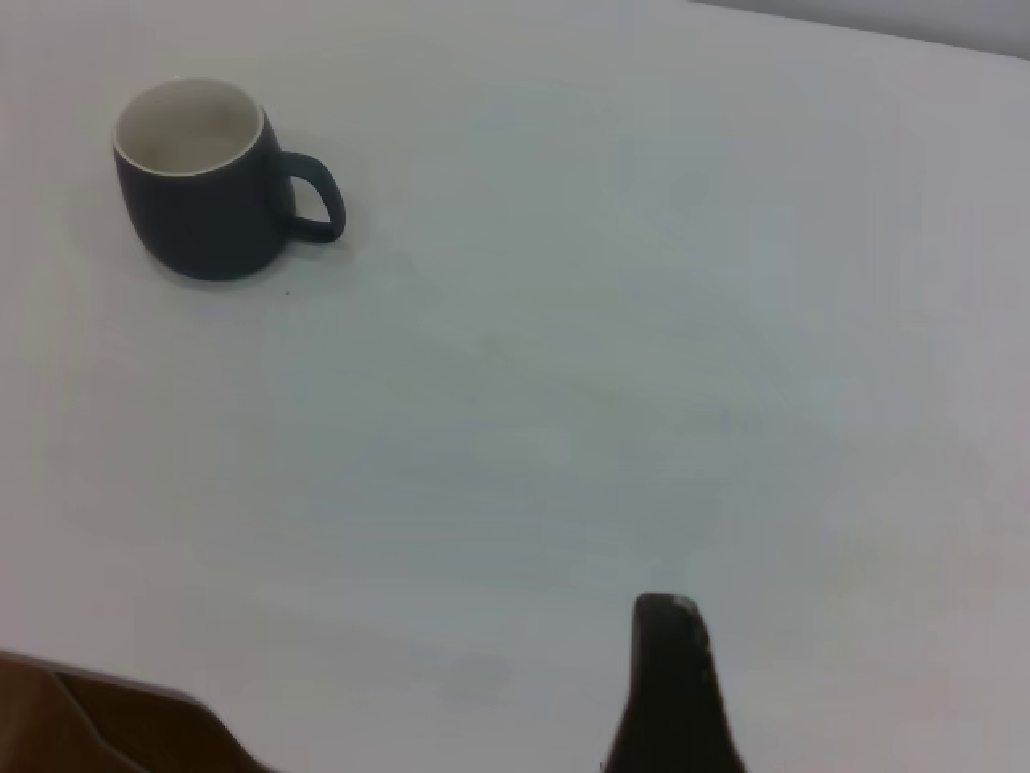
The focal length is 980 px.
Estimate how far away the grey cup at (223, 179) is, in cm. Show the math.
Actual span: about 11.4 cm
Edge pixels: (183, 79), (260, 269)
Span in the image = sqrt((260 - 183)^2 + (269 - 79)^2) = 205 px
Distance = focal length * actual span / span in the image = 980 * 11.4 / 205 = 54.5 cm
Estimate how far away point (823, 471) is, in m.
0.529
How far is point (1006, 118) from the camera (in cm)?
67.5
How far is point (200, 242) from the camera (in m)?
0.557
